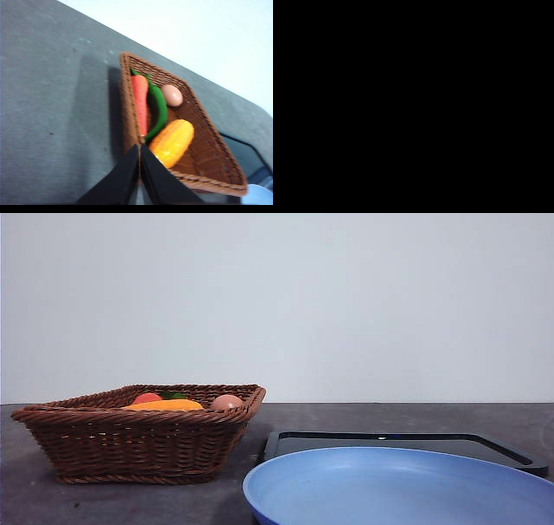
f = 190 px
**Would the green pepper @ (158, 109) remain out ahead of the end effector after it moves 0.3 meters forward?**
No

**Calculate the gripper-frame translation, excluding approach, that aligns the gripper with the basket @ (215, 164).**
Right by 0.126 meters and down by 0.139 meters

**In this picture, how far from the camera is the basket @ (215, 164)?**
0.325 meters

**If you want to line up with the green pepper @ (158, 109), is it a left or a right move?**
Right

